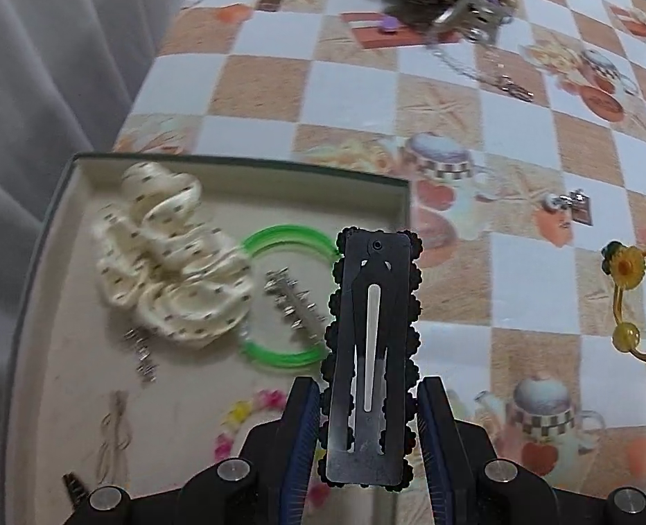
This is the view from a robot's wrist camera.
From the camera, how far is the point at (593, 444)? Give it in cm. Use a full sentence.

The camera is separated from the point at (593, 444) by 21.3 centimetres.

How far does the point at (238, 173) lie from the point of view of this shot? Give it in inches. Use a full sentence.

From the lens, the point at (238, 173) is about 9.5 inches away.

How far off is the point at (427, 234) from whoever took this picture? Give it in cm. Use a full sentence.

The point at (427, 234) is at a depth of 26.1 centimetres.

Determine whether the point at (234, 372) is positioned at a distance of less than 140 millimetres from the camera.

No.

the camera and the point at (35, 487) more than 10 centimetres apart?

Yes.

